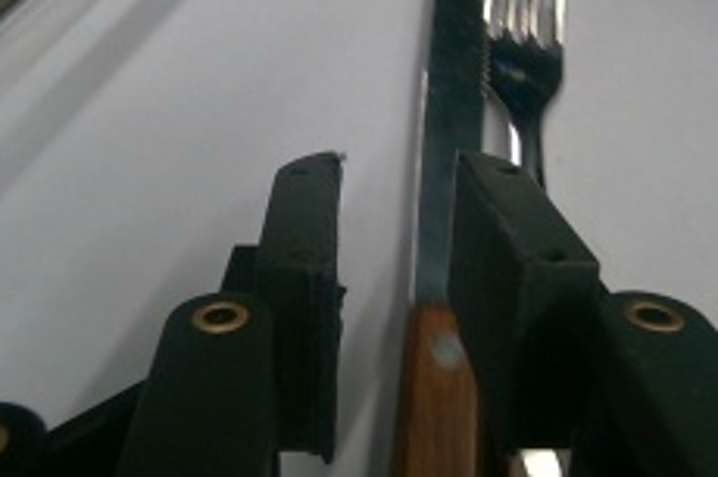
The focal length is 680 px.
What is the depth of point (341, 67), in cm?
16.5
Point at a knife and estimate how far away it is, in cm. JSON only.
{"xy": [441, 462], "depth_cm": 11.0}
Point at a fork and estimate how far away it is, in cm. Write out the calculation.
Pixel: (526, 1)
Opposite edges: (489, 30), (564, 37)
Span in the image = √((564 − 489)² + (37 − 30)²) = 75 px
True span ≈ 2.0 cm
Distance = focal length × true span ÷ span in the image = 680 × 2.0 ÷ 75 = 18.1 cm
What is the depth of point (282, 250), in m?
0.07
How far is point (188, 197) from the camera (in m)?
0.14
